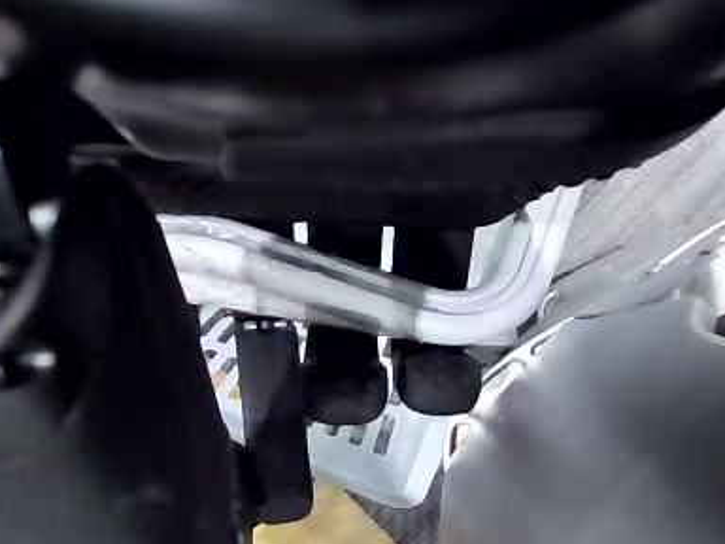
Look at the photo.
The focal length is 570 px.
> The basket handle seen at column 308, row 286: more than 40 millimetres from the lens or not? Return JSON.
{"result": true}
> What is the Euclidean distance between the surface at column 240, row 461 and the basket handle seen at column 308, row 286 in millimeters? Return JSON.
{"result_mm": 39}
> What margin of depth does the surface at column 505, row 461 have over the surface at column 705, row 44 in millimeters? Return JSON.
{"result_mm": 88}
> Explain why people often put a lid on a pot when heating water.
A lid keeps heat and steam in, so the water boils faster.
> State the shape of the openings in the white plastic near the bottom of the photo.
Narrow, elongated slots
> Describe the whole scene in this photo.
Black gripper parts fill much of the view, with dark fingers reaching down around a pale, curved handle. Below them is a white plastic basket with slotted openings. A grey textured surface and a blurry silvery area are on the right, and a bit of yellowish surface shows at the bottom.
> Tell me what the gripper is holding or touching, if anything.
The gripper's black fingers appear to be around the pale, curved handle of a white basket.
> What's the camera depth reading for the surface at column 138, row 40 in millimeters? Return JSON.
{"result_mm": 49}
